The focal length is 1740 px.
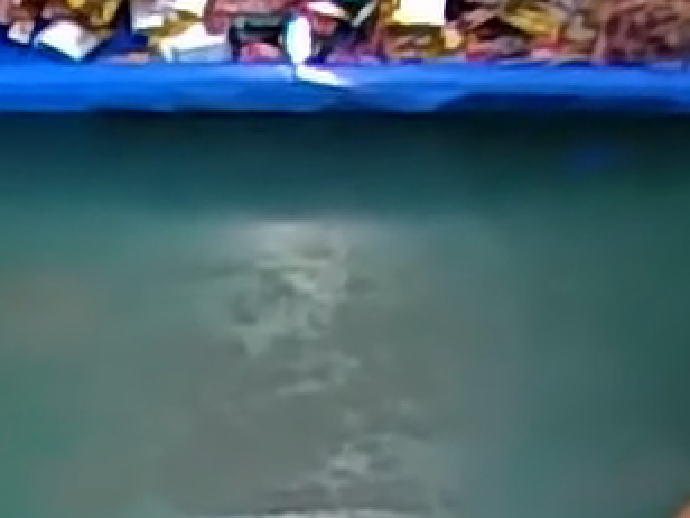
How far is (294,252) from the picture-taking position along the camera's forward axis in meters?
0.527

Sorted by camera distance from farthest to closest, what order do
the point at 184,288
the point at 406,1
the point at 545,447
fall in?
the point at 406,1
the point at 184,288
the point at 545,447

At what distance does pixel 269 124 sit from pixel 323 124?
0.018m

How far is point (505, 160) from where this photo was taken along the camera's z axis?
0.566 metres

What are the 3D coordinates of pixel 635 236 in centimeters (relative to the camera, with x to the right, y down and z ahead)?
(8.7, -0.7, 53.1)

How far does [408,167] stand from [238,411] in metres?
0.125

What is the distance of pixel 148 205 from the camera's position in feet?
1.859

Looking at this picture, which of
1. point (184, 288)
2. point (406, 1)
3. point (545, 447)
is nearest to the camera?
point (545, 447)

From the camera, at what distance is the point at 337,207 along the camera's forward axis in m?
0.560

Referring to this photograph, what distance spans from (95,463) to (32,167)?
0.148 meters

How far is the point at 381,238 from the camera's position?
1.759 feet

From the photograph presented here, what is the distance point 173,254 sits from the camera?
540 millimetres

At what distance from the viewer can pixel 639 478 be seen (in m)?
0.461

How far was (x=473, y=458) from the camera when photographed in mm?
465

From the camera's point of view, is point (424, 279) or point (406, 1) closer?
point (424, 279)

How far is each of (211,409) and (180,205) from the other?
10.4cm

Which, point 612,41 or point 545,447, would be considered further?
point 612,41

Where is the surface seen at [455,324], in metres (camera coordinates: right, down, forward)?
(0.031, 0.018, 0.501)

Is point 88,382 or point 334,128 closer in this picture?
point 88,382

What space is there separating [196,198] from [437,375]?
0.120 meters

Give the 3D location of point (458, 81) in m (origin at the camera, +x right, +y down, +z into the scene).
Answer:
(0.035, -0.055, 0.542)

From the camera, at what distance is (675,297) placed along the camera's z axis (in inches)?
20.09

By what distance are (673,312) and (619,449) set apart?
0.055 meters
